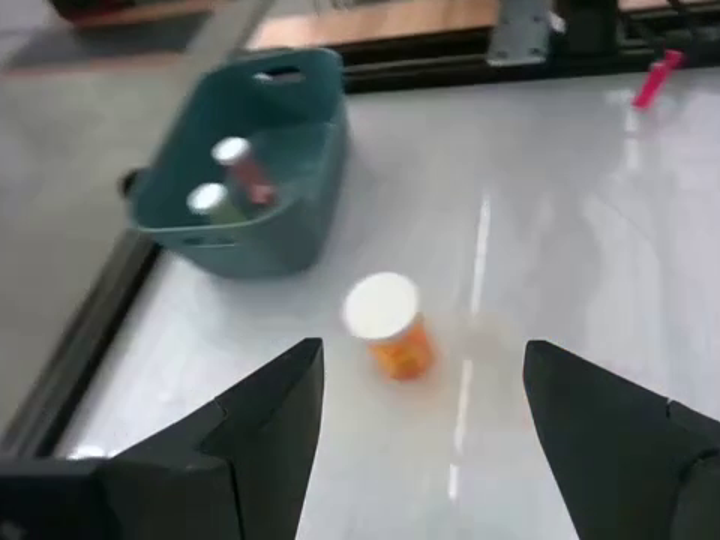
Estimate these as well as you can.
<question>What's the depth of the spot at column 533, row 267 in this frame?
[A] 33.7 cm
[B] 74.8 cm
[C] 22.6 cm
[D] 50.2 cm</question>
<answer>[A]</answer>
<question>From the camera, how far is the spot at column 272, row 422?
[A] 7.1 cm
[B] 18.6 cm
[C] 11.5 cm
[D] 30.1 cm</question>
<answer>[A]</answer>
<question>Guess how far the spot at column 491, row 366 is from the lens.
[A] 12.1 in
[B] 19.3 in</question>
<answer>[A]</answer>
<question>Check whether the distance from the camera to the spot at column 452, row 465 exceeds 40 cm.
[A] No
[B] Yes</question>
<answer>[A]</answer>
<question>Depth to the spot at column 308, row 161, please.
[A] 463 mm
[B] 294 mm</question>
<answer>[A]</answer>
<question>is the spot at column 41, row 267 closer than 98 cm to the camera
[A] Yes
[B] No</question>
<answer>[B]</answer>
